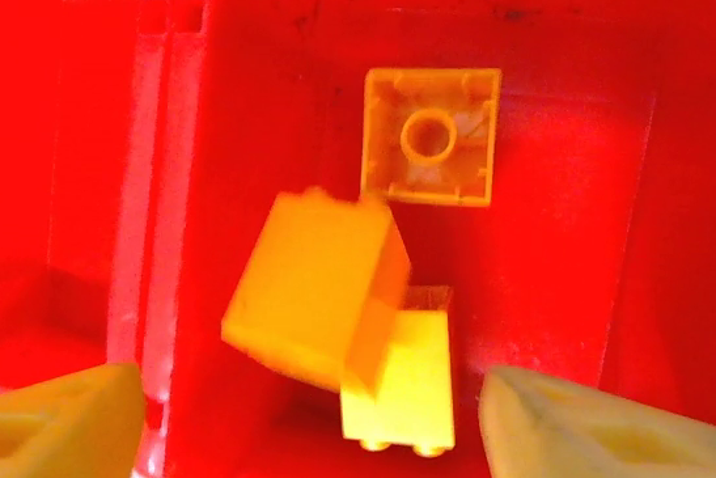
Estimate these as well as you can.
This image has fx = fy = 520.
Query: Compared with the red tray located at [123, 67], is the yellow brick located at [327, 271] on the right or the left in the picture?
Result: right
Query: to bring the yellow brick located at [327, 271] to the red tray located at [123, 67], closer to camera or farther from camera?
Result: farther
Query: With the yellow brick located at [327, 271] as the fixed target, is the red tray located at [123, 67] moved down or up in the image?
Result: down
